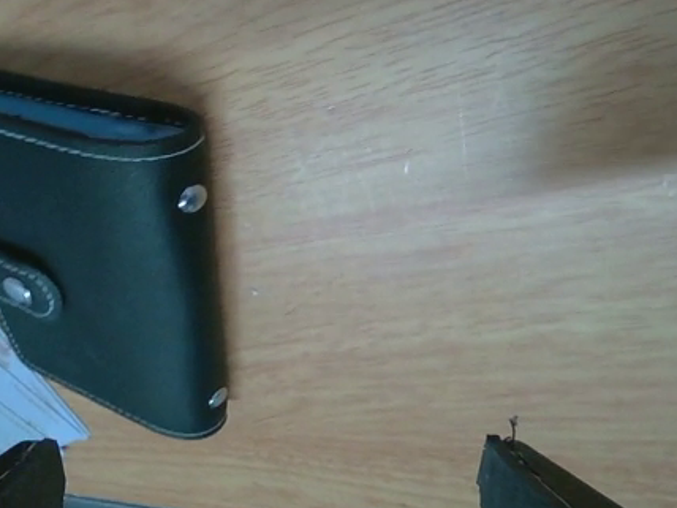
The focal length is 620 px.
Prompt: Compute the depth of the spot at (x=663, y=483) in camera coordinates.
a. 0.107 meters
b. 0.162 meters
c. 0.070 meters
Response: b

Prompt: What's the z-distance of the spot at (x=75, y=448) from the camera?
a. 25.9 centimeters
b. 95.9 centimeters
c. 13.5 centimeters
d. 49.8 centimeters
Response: a

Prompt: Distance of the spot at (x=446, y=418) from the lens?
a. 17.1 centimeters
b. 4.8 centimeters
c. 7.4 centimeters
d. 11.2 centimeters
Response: a

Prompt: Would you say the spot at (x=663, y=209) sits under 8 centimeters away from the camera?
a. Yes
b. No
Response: b

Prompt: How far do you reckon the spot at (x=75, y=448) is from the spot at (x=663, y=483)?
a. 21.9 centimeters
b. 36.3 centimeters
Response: a

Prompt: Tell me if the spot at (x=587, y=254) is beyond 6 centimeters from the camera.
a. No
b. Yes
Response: b

